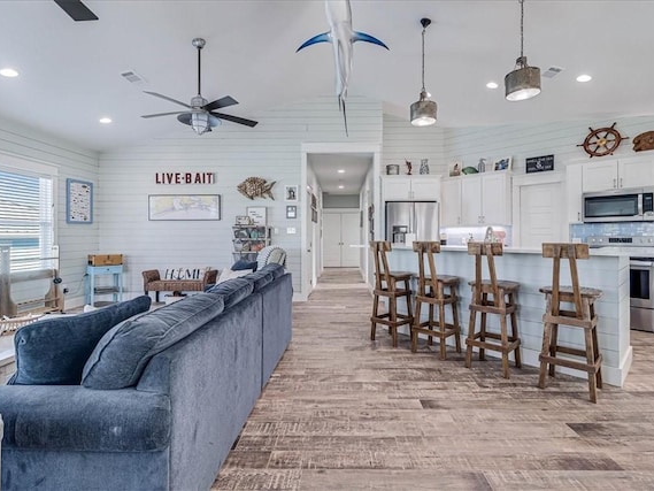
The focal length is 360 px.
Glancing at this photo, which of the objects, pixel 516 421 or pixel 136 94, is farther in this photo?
pixel 136 94

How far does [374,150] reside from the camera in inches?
239

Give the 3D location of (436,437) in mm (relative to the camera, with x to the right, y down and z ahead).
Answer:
(608, 1066, 2000)

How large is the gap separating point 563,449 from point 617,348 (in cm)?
121

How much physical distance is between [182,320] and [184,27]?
3.38m

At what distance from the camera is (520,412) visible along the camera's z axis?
225 cm

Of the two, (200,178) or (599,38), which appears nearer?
(599,38)

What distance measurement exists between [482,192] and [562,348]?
3.58 meters

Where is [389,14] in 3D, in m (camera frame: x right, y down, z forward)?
(0.65, -2.40, 3.75)

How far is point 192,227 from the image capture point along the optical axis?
6.29 metres

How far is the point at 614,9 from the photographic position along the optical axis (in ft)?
10.2

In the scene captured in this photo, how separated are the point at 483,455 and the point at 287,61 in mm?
4851

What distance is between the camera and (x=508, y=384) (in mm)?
2659

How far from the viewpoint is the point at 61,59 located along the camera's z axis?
12.3ft

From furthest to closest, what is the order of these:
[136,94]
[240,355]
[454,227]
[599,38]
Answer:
1. [454,227]
2. [136,94]
3. [599,38]
4. [240,355]

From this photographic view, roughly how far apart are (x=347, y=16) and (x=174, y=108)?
367 centimetres

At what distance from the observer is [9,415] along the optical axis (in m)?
1.18

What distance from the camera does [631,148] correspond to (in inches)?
189

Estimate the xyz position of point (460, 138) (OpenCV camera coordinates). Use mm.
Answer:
(2314, -1852, 6225)

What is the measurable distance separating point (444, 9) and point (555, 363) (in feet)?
10.9

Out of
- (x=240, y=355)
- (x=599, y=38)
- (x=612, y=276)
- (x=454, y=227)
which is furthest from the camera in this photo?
(x=454, y=227)

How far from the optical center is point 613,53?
370 cm

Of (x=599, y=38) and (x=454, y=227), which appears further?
(x=454, y=227)
